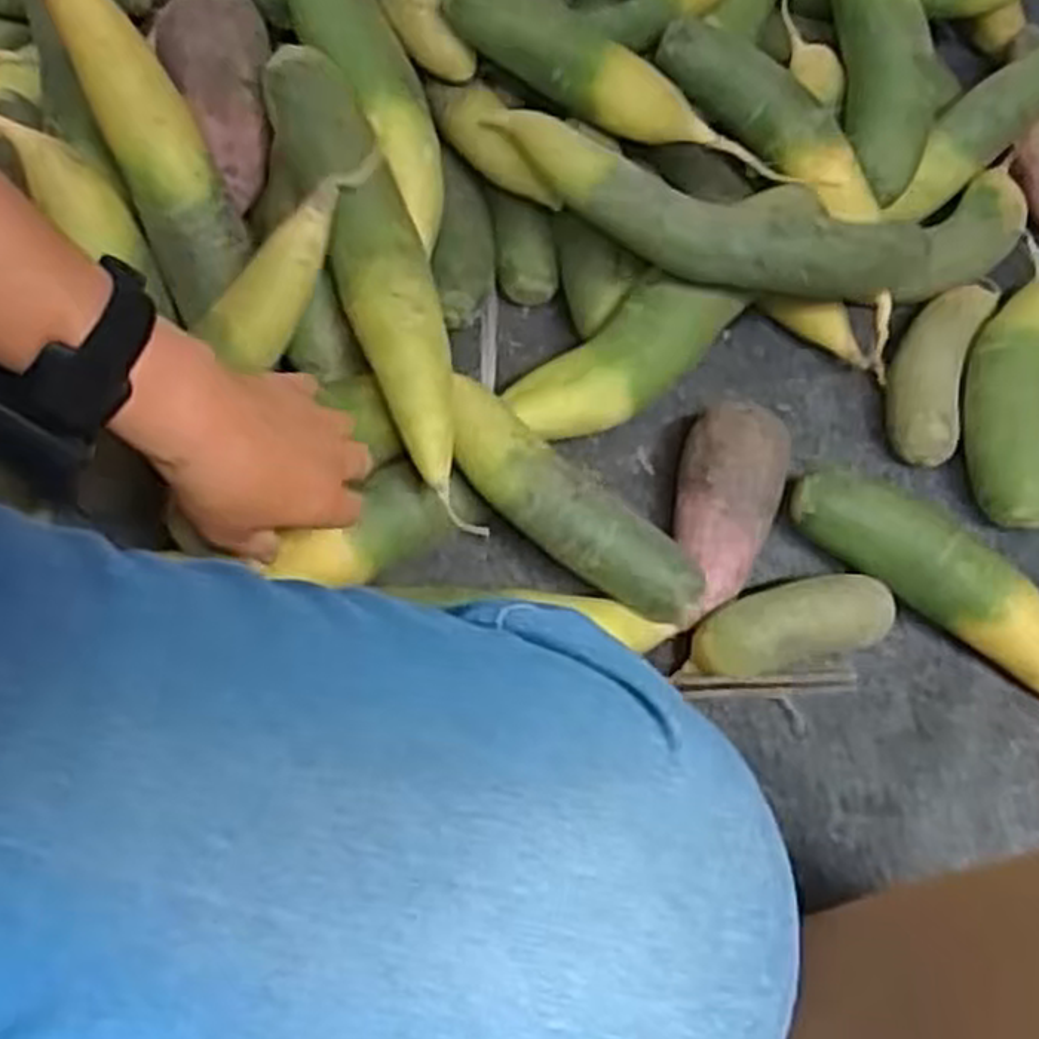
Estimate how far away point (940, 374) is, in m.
0.728
